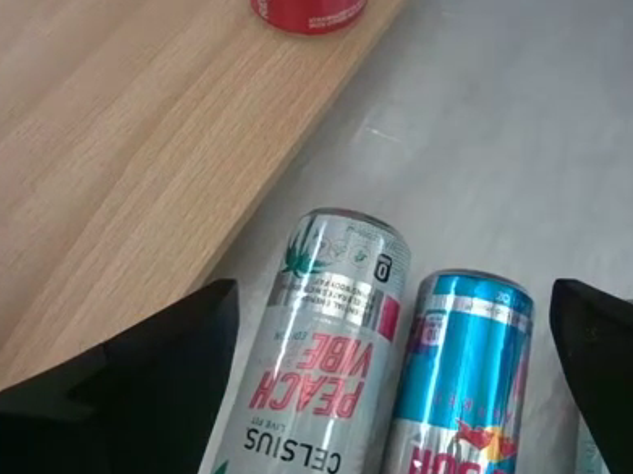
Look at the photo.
An arrow drawn on the photo from the blue can at <452, 382> to the silver can at <316, 350> points which way horizontally, left or right?

left

If the silver can at <316, 350> is going to bump into the blue can at <452, 382> by moving sideways, it has to move which way in the picture, right or left?

right

